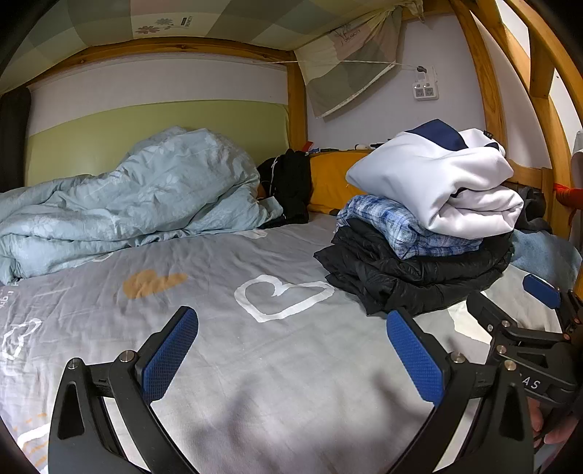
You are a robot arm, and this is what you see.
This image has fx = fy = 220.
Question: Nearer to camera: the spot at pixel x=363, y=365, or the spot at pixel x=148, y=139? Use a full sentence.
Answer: Of the spot at pixel x=363, y=365 and the spot at pixel x=148, y=139, nearest the camera position is the spot at pixel x=363, y=365.

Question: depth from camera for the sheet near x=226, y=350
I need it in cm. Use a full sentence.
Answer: In this image, the depth of the sheet near x=226, y=350 is roughly 20.7 centimeters.

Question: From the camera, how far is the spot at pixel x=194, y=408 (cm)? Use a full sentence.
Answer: The spot at pixel x=194, y=408 is at a depth of 13.5 centimeters.

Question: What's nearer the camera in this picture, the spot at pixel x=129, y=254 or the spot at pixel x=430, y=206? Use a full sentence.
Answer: In the depth comparison of the spot at pixel x=129, y=254 and the spot at pixel x=430, y=206, the closer one is the spot at pixel x=430, y=206.

